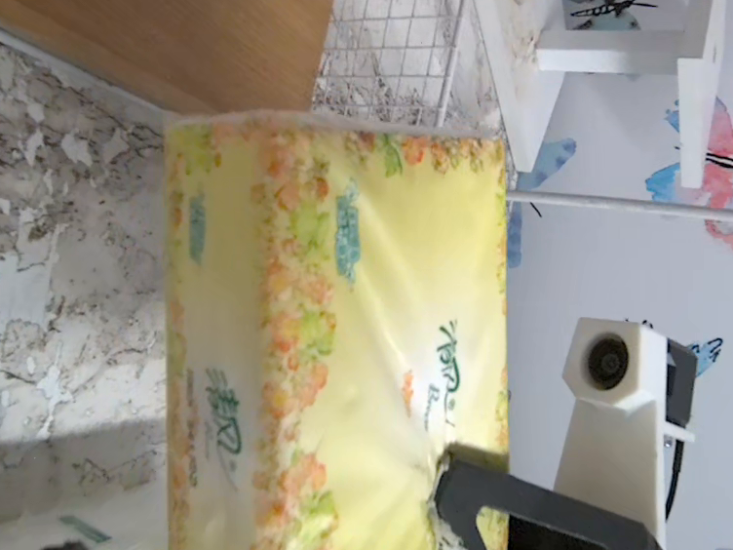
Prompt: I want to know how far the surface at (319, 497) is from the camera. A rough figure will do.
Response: 14 cm

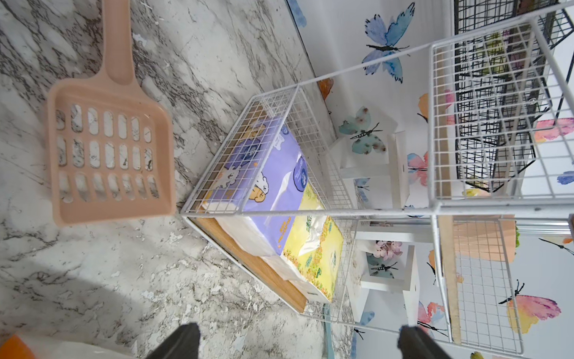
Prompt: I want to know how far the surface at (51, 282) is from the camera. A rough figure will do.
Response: 18 cm

